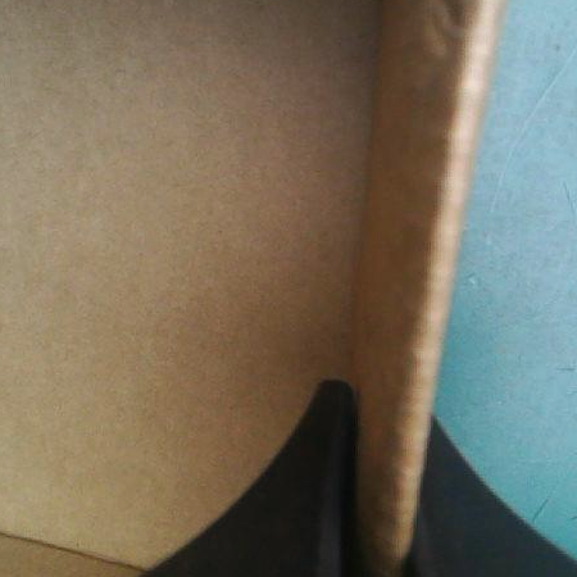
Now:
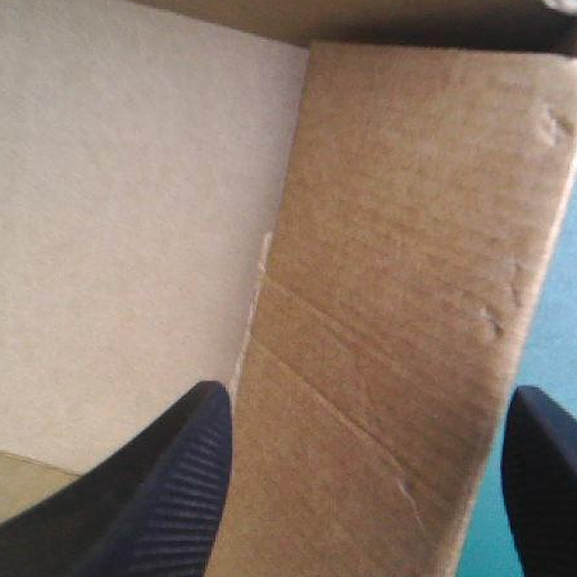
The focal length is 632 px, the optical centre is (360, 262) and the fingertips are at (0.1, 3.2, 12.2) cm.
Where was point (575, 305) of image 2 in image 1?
[553, 283]
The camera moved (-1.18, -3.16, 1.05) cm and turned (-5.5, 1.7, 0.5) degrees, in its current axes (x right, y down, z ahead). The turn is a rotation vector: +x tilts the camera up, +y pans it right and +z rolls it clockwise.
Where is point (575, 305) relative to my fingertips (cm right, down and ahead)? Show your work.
Same point in image 1: (553, 283)
Lens distortion: small
Corrected for the turn = (553, 283) rotated by (5.5, -1.7, -0.5) degrees = (533, 221)
Parallax in y = 221 − 305 = -84 px
Pixels from centre = 221 − 262 = -41 px
Depth = (focal length × move down − pixels from centre × move ahead) / parallax = (632 × (-3.16) − (-41) × 1.05) / (-84) = (-1997.12 − (-43.05)) / (-84) = -1954.07 / (-84) = 23.3 cm
Right of the camera = (x − centre x) × depth / focal length = (575 − 360) × 23.3 / 632 = 7.9 cm
Down from the camera = (y − centre y) × depth / focal length = (305 − 262) × 23.3 / 632 = 1.6 cm
Offset = (right, down, depth) − fingertips = (7.9, 1.6, 23.3) − (0.1, 3.2, 12.2) = (7.8, -1.6, 11.1) cm
Would closing now pinch that exact spot? no
